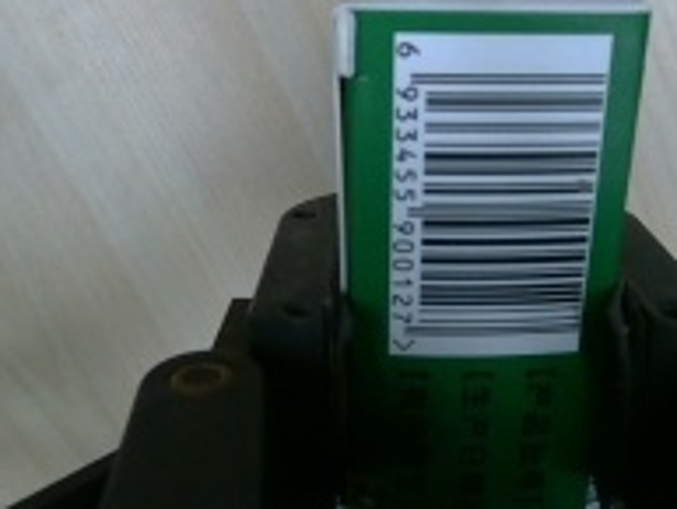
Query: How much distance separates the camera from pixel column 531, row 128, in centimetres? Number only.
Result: 7.4
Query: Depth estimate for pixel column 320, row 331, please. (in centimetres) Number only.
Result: 7.8
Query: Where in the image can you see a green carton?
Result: column 492, row 212
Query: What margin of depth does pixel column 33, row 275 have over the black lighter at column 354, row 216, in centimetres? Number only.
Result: Can't see any black lighter
